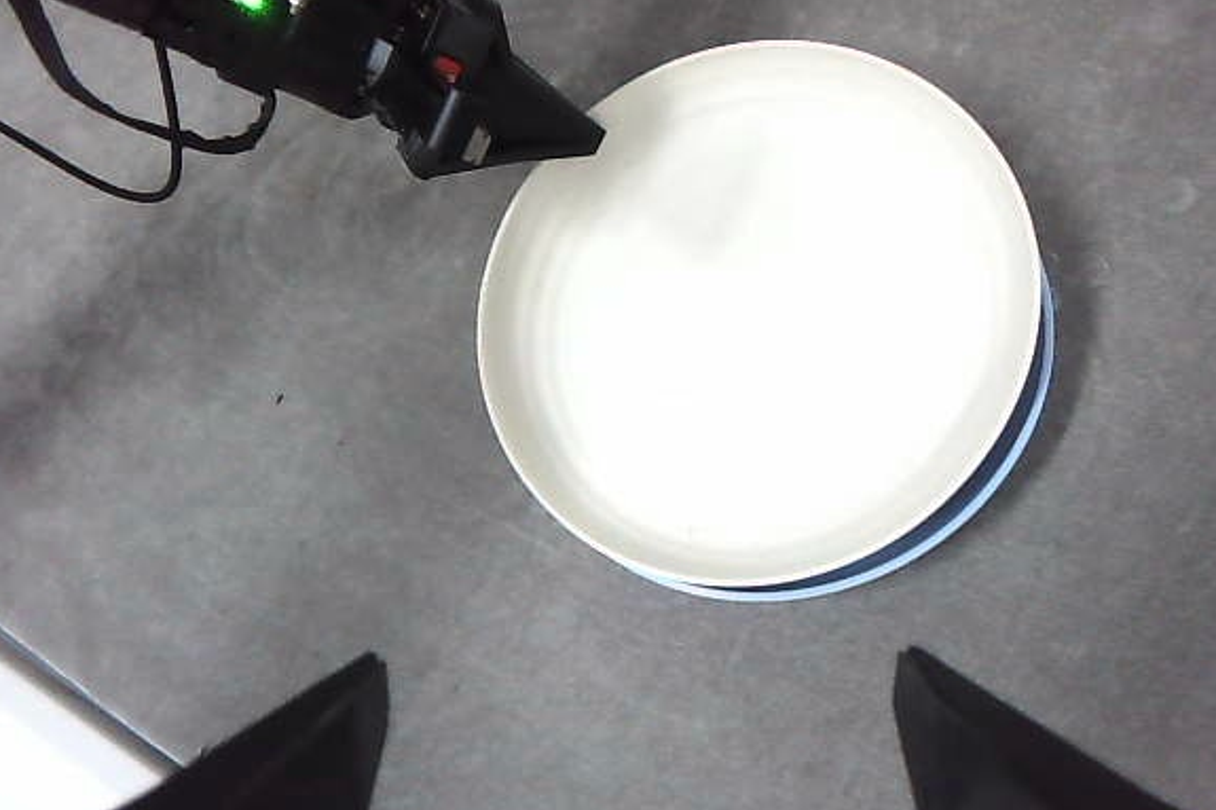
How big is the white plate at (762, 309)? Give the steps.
Physical size ≈ 21.1 cm
Edges: (486, 400), (1038, 246)
Size in the image = sqrt((1038 - 486)^2 + (400 - 246)^2) = 573 px
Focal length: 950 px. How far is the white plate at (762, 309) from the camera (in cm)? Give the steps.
Distance = focal length * physical size / size in the image = 950 * 21.1 / 573 = 35.0 cm
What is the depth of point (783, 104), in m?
0.388
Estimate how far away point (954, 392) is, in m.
0.347
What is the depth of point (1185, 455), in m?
0.327
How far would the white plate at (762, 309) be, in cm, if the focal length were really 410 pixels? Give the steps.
Distance = focal length * physical size / size in the image = 410 * 21.1 / 573 = 15.1 cm
